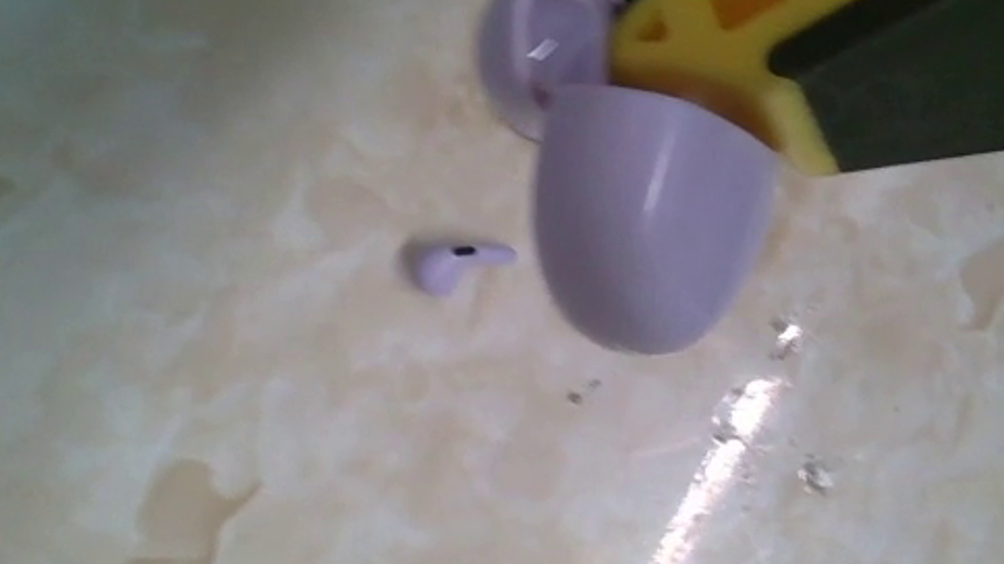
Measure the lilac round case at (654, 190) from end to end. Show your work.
Actual size ≈ 3.1 cm
Edge pixels: (628, 349), (670, 97)
Size in pixels = √((670 - 628)² + (349 - 97)²) = 255 px
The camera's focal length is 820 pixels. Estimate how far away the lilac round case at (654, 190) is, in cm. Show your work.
Depth = focal length × actual size / size in pixels = 820 × 3.1 / 255 = 10.0 cm
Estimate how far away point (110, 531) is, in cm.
23.0
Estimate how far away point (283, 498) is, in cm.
24.4
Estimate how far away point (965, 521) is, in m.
0.31
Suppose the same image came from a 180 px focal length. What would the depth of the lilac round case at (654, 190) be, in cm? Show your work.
Depth = focal length × actual size / size in pixels = 180 × 3.1 / 255 = 2.2 cm
